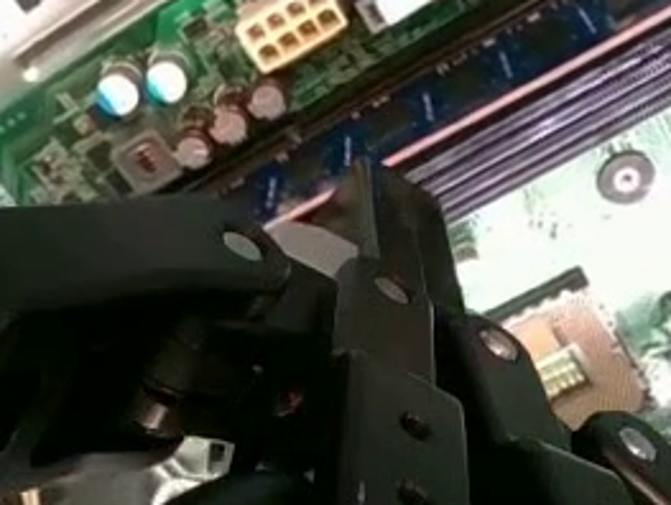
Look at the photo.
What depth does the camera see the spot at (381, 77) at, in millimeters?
About 190mm
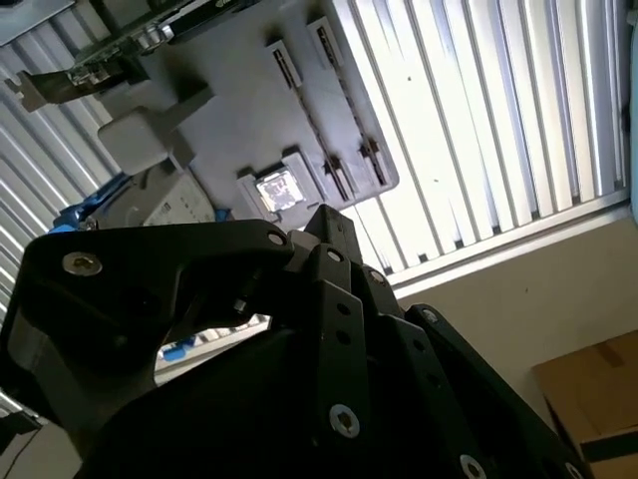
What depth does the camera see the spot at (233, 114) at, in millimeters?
About 335mm
